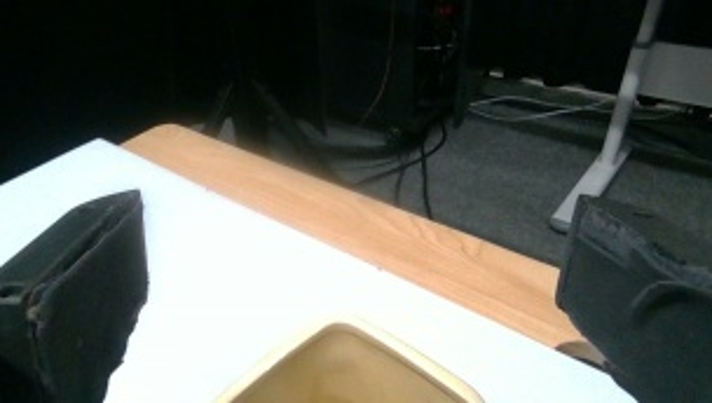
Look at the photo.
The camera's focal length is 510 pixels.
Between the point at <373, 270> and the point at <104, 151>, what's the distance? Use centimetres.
35.7
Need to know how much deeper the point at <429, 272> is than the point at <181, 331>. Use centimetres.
7.5
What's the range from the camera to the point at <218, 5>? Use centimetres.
143.7
